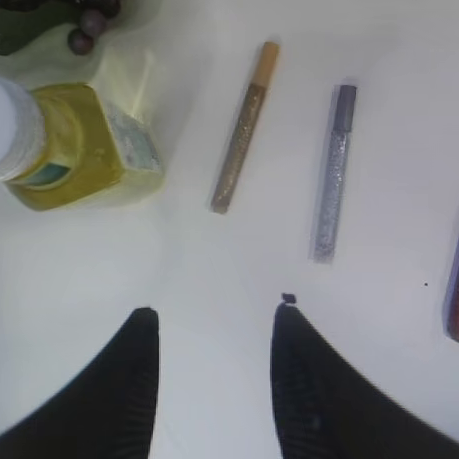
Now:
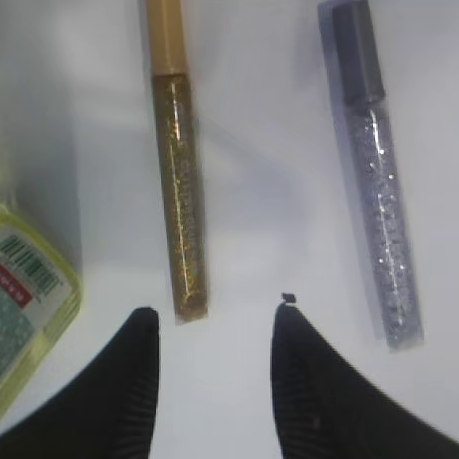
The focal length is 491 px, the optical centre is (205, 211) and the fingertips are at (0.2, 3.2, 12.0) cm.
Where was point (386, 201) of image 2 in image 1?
[336, 179]
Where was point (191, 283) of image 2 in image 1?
[227, 190]
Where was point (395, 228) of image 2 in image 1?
[336, 194]
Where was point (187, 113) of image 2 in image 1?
[260, 105]
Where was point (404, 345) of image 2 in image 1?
[322, 259]
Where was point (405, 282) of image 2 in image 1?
[333, 224]
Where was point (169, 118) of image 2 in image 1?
[251, 104]
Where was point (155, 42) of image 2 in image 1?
[258, 70]
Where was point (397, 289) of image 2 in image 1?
[328, 225]
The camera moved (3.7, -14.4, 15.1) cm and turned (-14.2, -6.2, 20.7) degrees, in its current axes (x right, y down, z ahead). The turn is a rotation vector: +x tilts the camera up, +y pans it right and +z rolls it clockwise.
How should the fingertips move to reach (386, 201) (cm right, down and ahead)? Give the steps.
Match in image 1: (336, 179)
Lens distortion: small
Corrected for the turn = (336, 179) rotated by (14.2, 6.2, -20.7) degrees = (359, -9)
Shift in y = -9 − 201 = -210 px
Pixels from centre = -9 − 211 = -220 px
Depth = (focal length × move down − pixels from centre × move ahead) ÷ shift = (491 × (-14.4) − (-220) × 15.1) ÷ (-210) = (-7070.4 − (-3322)) ÷ (-210) = -3748.4 ÷ (-210) = 17.8 cm
Right of the camera = (x − centre x) × depth ÷ focal length = (386 − 205) × 17.8 ÷ 491 = 6.6 cm
Down from the camera = (y − centre y) × depth ÷ focal length = (201 − 211) × 17.8 ÷ 491 = -0.4 cm
From the fingertips = (right, down, depth) − fingertips = (6.6, -0.4, 17.8) − (0.2, 3.2, 12.0) = (6.4, -3.6, 5.8) cm
Would closing now pinch that exact spot? no
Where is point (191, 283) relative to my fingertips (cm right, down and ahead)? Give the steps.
Match in image 1: (227, 190)
Lens distortion: small
Corrected for the turn = (227, 190) rotated by (14.2, 6.2, -20.7) degrees = (250, 49)
Shift in y = 49 − 283 = -234 px
Pixels from centre = 49 − 211 = -162 px
Depth = (focal length × move down − pixels from centre × move ahead) ÷ shift = (491 × (-14.4) − (-162) × 15.1) ÷ (-234) = (-7070.4 − (-2446.2)) ÷ (-234) = -4624.2 ÷ (-234) = 19.8 cm
Right of the camera = (x − centre x) × depth ÷ focal length = (191 − 205) × 19.8 ÷ 491 = -0.6 cm
Down from the camera = (y − centre y) × depth ÷ focal length = (283 − 211) × 19.8 ÷ 491 = 2.9 cm
From the fingertips = (right, down, depth) − fingertips = (-0.6, 2.9, 19.8) − (0.2, 3.2, 12.0) = (-0.8, -0.3, 7.8) cm
Would closing now pinch that exact spot? no
